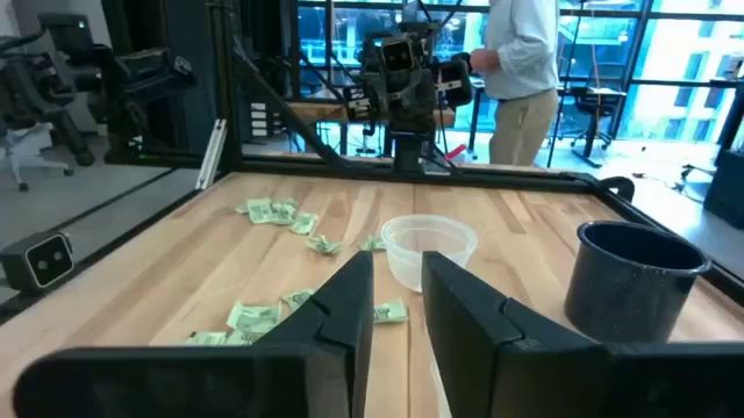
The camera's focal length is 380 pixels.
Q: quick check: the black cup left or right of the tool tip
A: Right.
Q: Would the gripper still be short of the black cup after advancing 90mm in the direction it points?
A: Yes.
